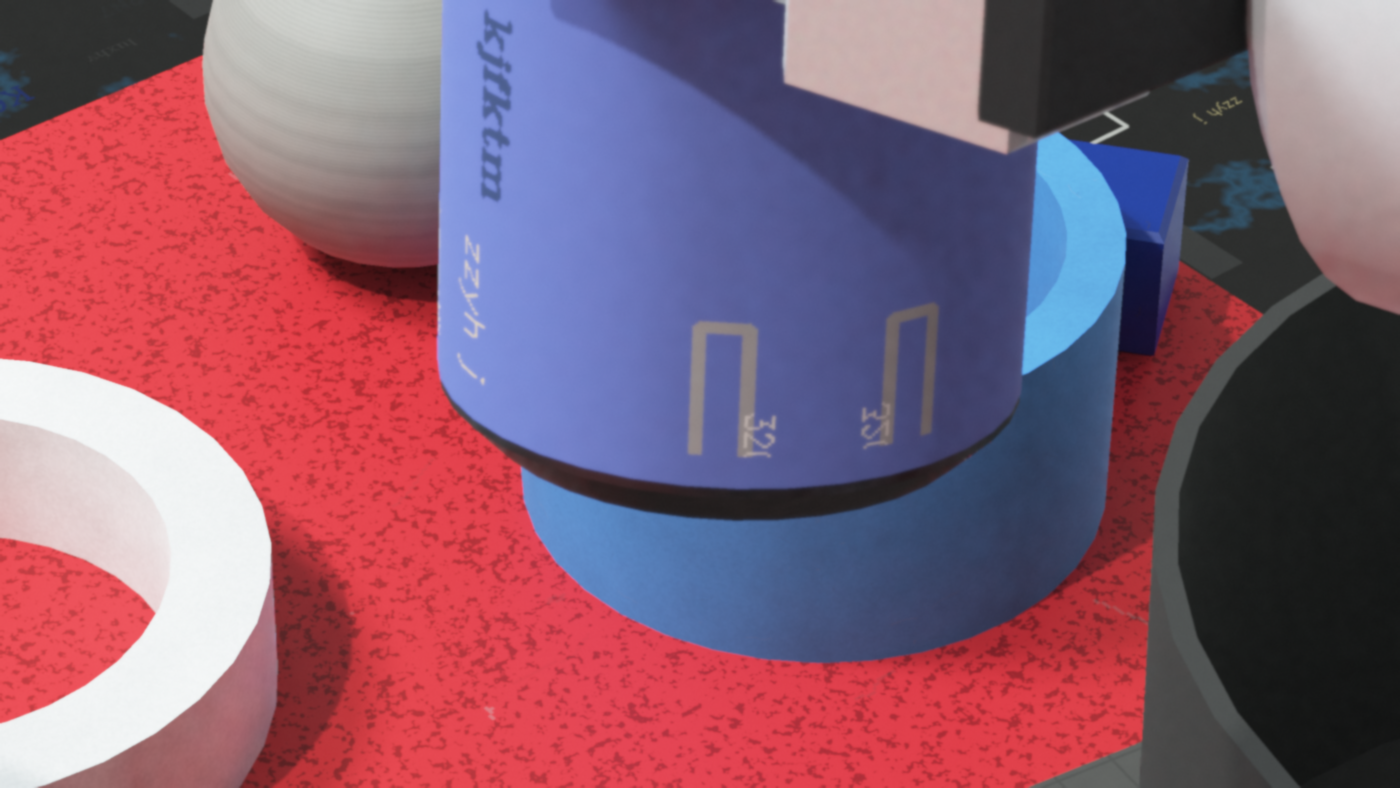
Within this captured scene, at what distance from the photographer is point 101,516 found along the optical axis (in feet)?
2.39

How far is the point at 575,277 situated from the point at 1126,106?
188.2 cm

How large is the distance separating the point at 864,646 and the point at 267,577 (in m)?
0.09

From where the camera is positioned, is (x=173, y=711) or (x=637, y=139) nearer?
(x=637, y=139)

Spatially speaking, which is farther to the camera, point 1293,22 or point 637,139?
point 637,139

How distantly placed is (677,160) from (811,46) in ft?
0.15

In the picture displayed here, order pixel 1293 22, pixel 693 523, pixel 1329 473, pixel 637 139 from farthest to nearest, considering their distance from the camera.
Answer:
pixel 693 523
pixel 1329 473
pixel 637 139
pixel 1293 22

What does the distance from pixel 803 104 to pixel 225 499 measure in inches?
13.11

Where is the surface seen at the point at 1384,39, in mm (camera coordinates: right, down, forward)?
(48, -25, 330)

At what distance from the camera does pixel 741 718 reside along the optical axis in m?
0.71

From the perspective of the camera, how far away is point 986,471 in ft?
2.31

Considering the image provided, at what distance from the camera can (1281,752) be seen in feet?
2.24

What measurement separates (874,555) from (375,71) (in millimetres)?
119

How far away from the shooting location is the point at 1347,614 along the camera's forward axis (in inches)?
26.64

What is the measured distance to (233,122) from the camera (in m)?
0.77

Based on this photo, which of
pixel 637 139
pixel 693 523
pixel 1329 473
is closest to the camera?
pixel 637 139

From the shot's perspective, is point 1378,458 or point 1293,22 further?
point 1378,458

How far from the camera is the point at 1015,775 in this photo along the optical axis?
2.291ft

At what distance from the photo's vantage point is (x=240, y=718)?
688 mm

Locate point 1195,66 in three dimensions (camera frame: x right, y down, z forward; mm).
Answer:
(36, -24, 340)

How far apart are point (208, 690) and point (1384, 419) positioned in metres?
0.17

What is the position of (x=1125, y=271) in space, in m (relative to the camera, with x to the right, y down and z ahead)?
(0.070, -0.020, 0.771)

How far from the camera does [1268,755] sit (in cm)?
56.0
